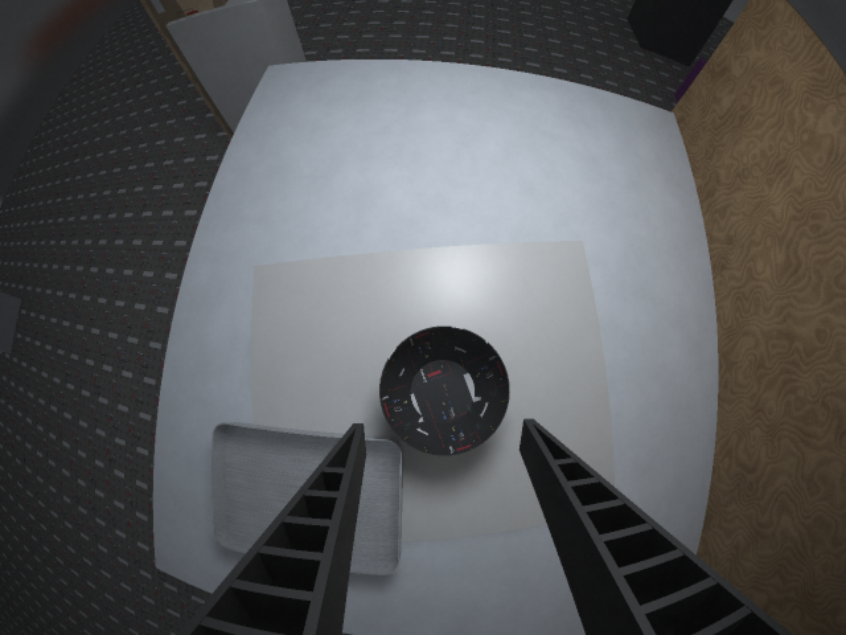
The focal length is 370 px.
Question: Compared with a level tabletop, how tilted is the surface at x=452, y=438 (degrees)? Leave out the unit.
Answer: 58

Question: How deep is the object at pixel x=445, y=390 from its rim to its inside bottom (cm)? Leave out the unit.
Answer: 6.7

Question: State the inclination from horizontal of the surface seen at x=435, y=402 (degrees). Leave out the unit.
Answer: 0

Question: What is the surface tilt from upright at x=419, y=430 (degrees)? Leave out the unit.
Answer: 34

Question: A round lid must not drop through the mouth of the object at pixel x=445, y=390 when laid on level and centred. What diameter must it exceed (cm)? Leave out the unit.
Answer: 16.0

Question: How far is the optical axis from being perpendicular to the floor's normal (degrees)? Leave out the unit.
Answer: 77

